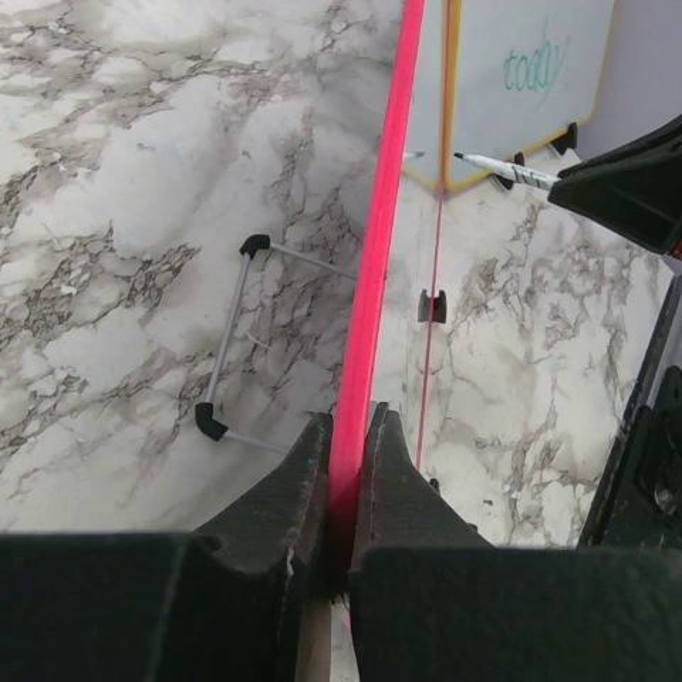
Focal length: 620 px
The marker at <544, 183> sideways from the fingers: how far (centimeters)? 11.8 cm right
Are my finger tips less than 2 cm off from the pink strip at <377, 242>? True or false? False
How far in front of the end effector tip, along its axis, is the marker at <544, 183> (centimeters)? 26.1 cm
